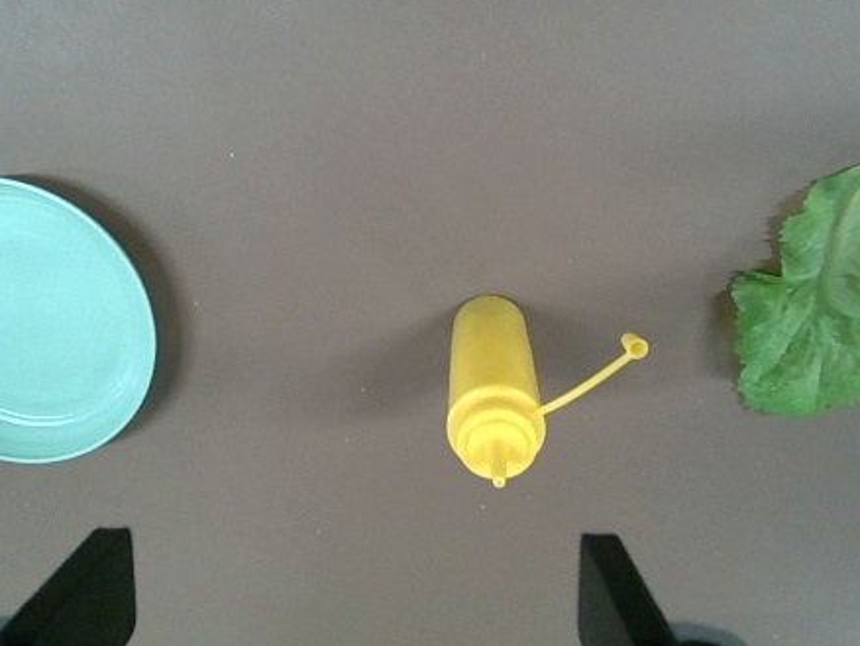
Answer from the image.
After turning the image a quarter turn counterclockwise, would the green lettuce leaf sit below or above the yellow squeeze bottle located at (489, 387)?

Above

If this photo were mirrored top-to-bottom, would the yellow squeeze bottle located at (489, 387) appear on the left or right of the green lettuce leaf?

Left

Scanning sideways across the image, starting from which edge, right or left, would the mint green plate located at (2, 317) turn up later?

Right

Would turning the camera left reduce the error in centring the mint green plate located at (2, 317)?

Yes

